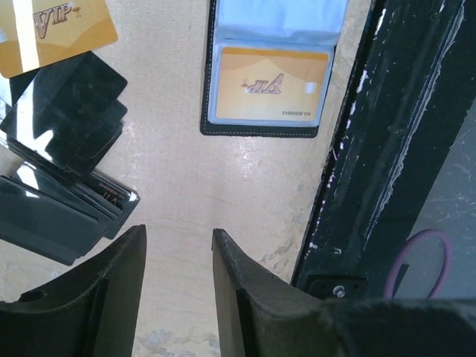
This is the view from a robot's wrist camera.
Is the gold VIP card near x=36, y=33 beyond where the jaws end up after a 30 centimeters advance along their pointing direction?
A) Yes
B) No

B) No

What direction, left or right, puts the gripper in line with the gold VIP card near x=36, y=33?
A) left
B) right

A) left

